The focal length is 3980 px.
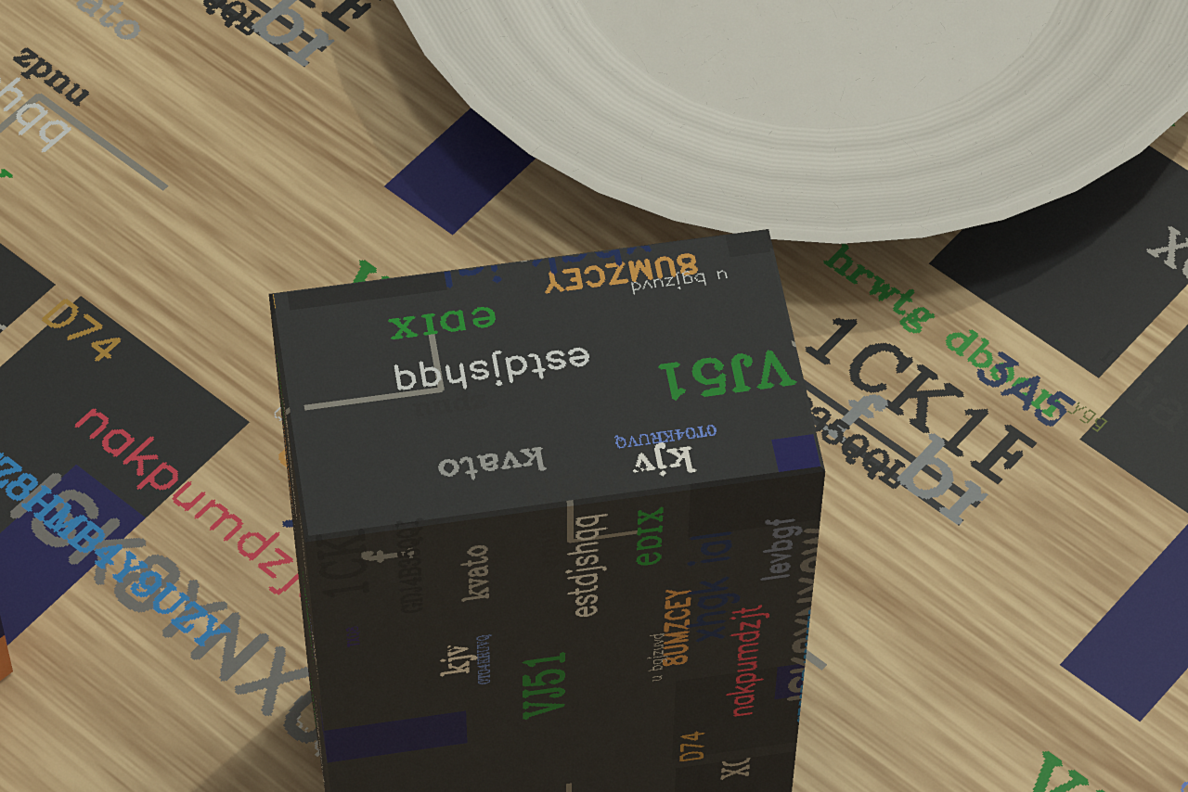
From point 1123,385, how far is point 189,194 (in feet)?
0.779

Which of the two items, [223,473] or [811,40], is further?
[811,40]

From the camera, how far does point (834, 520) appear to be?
3.107ft

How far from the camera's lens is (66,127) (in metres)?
1.010

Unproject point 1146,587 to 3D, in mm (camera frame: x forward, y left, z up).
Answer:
(937, -130, -45)

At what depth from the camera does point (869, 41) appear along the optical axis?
102.3cm

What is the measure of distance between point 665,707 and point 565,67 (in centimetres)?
23.2

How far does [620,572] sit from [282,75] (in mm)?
276

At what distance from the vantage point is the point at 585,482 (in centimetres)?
76.3

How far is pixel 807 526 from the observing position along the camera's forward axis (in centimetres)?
78.2

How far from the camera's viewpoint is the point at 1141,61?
1.005 meters

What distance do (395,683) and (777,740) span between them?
9.4 cm

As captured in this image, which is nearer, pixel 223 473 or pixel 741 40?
pixel 223 473

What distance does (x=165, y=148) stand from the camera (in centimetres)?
100.7

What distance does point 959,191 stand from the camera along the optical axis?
97.9 centimetres

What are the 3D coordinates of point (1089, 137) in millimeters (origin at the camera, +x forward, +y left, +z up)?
(988, -123, 64)

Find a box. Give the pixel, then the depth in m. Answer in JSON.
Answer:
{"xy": [554, 521], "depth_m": 0.765}

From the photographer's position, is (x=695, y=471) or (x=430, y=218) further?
(x=430, y=218)
